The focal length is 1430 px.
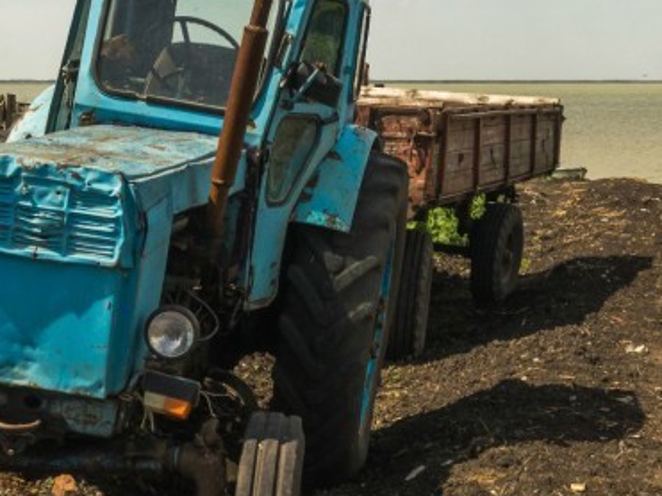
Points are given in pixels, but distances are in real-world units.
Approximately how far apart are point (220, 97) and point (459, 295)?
689 cm

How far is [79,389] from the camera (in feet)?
16.8

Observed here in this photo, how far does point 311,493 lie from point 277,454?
71.5 inches

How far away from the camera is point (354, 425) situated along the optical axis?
22.5 feet

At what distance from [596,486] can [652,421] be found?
4.88 ft

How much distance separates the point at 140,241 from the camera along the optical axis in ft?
16.9

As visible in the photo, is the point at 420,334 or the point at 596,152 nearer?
the point at 420,334

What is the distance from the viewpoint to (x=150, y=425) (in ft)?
18.3

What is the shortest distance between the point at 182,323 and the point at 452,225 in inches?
417

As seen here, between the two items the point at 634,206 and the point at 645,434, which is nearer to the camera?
the point at 645,434

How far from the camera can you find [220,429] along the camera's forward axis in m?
6.21

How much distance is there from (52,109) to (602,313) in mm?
6042

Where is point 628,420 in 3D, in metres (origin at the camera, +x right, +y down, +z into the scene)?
(1.73, 1.00, 8.27)

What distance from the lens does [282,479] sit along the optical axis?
5.22 m

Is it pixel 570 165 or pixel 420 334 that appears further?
pixel 570 165

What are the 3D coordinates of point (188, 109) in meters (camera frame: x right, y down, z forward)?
(-0.67, -0.65, 6.72)

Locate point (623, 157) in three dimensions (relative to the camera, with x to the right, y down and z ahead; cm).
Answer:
(847, -261, 4133)

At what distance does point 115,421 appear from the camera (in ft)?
17.0

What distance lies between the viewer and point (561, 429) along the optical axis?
26.1 ft

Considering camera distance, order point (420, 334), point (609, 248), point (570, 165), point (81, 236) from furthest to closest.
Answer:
point (570, 165), point (609, 248), point (420, 334), point (81, 236)

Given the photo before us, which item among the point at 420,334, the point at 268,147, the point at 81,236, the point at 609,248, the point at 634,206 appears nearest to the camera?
the point at 81,236

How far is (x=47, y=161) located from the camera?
5168mm

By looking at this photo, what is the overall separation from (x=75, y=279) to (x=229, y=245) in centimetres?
125
